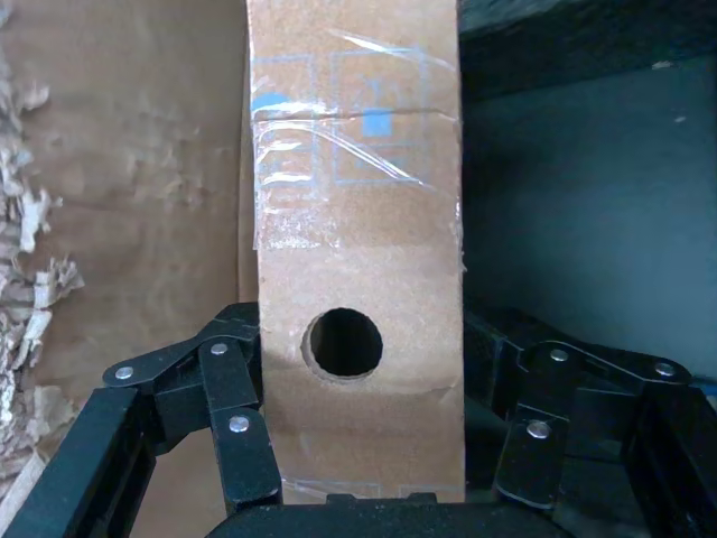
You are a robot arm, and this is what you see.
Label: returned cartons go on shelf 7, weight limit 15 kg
The taped box seen at (355,213) is how far from the camera? I need it in centimetres. Digits only.
Answer: 12.1
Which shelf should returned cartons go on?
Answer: Shelf 7
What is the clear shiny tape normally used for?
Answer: Sealing packages
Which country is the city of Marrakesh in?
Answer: Morocco
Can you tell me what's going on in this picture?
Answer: A black gripper is positioned around a piece of brown cardboard with shiny tape on it, with torn, ragged material on the left and a dark surface on the right.
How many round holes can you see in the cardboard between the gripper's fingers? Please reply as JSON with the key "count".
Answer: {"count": 1}
Depth of the spot at pixel (307,377) from the viewer? I need it in centimetres. Digits only.
Answer: 12.4
